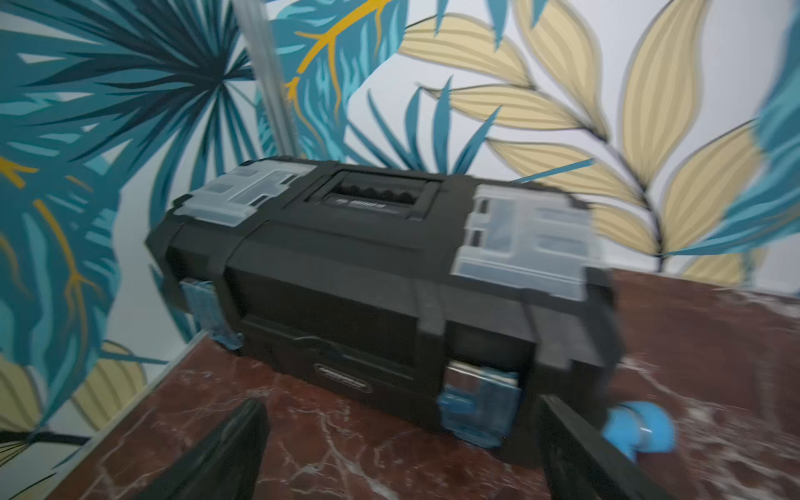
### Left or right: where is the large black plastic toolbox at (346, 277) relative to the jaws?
left

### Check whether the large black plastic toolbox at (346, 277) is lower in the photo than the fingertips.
no

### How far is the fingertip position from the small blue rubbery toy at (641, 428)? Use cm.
27 cm

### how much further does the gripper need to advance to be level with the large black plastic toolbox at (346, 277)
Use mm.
109 mm

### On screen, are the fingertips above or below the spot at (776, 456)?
above

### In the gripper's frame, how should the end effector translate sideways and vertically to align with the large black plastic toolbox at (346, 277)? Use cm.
4 cm left and 2 cm down

